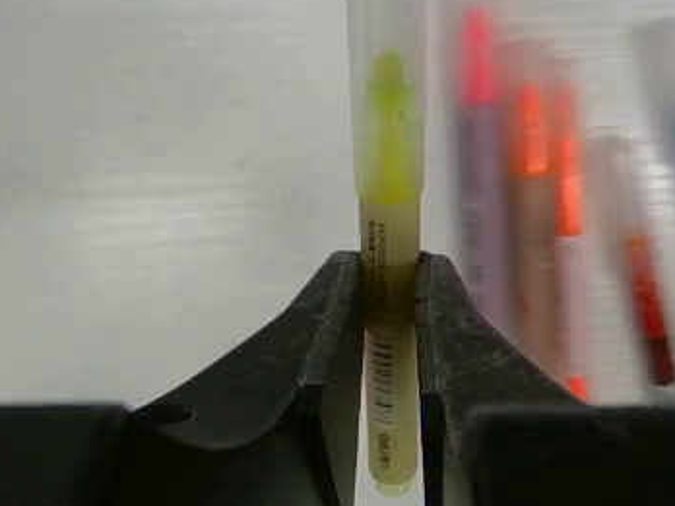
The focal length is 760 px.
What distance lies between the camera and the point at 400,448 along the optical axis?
16.1 centimetres

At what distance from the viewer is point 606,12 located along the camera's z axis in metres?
0.204

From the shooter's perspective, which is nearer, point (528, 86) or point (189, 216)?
point (528, 86)

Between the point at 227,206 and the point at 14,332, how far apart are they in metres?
0.079

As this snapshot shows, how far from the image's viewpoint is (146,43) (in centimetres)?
21.2

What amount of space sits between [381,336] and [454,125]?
93mm

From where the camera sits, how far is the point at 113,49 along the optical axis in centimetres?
21.3

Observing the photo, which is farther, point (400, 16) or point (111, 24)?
point (111, 24)

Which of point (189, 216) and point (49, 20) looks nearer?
point (49, 20)

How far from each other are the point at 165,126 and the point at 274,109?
0.103 feet

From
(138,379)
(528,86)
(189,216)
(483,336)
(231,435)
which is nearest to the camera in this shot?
(231,435)

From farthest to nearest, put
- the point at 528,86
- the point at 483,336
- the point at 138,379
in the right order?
1. the point at 138,379
2. the point at 528,86
3. the point at 483,336

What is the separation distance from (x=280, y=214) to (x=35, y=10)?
0.087 metres

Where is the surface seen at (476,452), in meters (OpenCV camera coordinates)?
(0.007, 0.010, 0.038)

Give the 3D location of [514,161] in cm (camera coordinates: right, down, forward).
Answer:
(5.2, -2.7, 21.8)

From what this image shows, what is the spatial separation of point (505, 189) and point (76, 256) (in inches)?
5.12

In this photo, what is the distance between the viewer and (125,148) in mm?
224

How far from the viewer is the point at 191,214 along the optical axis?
231 mm

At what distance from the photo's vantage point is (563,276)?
23.1 cm

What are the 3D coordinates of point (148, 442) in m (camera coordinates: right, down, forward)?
(-0.010, 0.010, 0.044)

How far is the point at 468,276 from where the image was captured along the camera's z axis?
0.772ft

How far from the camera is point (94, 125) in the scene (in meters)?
0.222
